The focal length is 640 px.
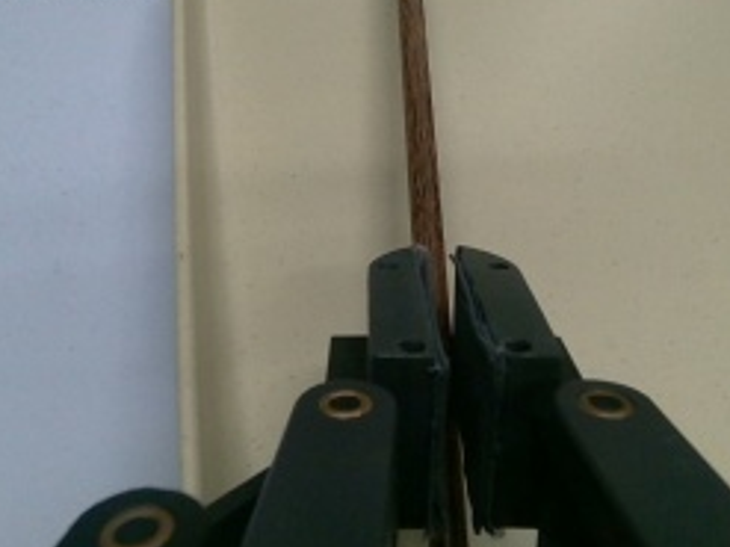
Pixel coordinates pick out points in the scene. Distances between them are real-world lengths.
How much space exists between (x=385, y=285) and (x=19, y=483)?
72 millimetres

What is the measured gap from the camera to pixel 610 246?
0.14 metres

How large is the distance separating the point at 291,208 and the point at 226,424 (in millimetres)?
50

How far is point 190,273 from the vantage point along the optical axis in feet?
0.40

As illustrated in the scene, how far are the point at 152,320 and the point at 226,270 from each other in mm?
18

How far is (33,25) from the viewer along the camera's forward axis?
176 mm

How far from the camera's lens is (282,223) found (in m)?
0.14

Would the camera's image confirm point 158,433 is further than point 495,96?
No

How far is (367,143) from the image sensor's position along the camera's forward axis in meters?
0.15

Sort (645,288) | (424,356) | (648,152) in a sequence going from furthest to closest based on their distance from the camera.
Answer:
(648,152) → (645,288) → (424,356)

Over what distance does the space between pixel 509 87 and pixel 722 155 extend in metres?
0.06

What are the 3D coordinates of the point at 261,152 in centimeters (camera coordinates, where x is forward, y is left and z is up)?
(15.1, 2.4, 2.9)

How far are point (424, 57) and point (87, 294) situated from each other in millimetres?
96

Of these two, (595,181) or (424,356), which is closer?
(424,356)

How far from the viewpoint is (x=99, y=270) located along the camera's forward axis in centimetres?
13.3

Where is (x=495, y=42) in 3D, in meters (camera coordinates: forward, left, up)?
(0.181, -0.037, 0.066)

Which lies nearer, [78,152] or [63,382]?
[63,382]

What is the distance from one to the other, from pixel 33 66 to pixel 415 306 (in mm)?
135

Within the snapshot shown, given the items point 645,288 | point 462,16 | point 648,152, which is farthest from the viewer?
point 462,16

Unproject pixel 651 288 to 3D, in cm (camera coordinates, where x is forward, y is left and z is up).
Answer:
(13.7, -6.2, -0.3)

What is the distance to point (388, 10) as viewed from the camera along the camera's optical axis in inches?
7.36

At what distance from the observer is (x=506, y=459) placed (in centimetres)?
7.7

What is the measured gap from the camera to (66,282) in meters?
0.13
